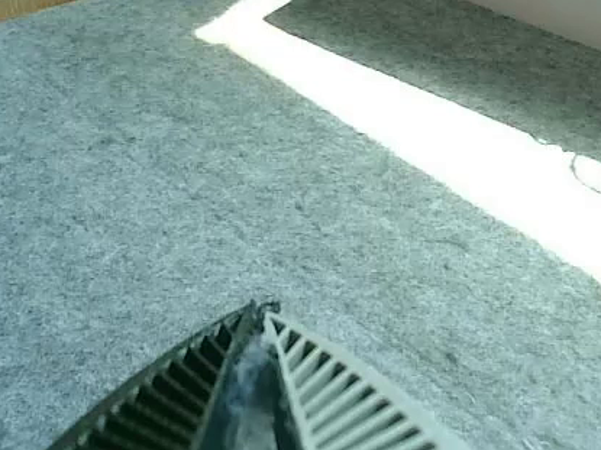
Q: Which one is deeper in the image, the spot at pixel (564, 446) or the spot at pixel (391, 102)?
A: Of the spot at pixel (391, 102) and the spot at pixel (564, 446), the more distant from the viewpoint is the spot at pixel (391, 102).
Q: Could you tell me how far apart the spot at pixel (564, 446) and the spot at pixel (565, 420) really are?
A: Taking depth into account, the spot at pixel (564, 446) and the spot at pixel (565, 420) are 0.010 m apart.
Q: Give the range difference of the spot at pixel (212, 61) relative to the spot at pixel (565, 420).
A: Relative to the spot at pixel (565, 420), the spot at pixel (212, 61) is further back by 0.142 m.
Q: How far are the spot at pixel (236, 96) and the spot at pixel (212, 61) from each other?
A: The distance separating the spot at pixel (236, 96) and the spot at pixel (212, 61) is roughly 0.036 m.
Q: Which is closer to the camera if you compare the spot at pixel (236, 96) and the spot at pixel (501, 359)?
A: Checking the spot at pixel (236, 96) against the spot at pixel (501, 359), the one with less depth is the spot at pixel (501, 359).
